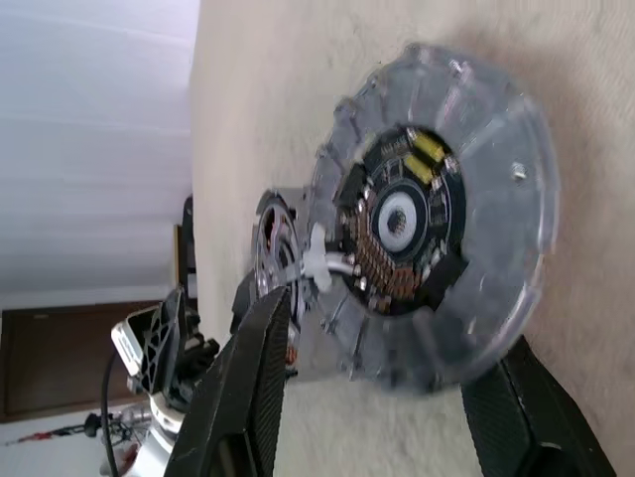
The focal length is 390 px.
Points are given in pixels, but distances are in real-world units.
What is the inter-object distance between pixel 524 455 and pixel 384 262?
0.052 m

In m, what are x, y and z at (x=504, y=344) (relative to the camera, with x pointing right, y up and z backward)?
(0.034, -0.019, -0.069)

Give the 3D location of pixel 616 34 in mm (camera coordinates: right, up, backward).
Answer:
(61, 41, -78)

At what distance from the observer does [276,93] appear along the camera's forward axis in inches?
10.32

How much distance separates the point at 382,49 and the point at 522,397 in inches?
5.21

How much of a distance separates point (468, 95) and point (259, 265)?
0.149 meters

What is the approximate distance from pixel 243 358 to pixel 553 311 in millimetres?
71

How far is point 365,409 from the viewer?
0.161 meters

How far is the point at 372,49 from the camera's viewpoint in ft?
0.523

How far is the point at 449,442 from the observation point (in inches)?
4.63

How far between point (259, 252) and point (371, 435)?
10.1 cm

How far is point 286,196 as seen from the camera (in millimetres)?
185

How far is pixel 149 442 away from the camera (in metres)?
0.311

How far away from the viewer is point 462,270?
7.7cm

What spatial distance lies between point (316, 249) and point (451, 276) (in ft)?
0.196

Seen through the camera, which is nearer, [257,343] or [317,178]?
[257,343]

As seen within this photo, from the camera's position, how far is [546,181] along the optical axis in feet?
0.224

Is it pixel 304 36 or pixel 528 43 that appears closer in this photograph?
pixel 528 43

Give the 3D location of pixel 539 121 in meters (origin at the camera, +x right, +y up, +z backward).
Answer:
(0.037, 0.019, -0.063)

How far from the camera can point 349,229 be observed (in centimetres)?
11.6

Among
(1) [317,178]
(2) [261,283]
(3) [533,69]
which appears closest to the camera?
(3) [533,69]

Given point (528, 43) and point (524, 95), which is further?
point (528, 43)

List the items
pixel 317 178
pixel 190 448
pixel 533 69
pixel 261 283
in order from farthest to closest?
pixel 261 283 → pixel 317 178 → pixel 533 69 → pixel 190 448
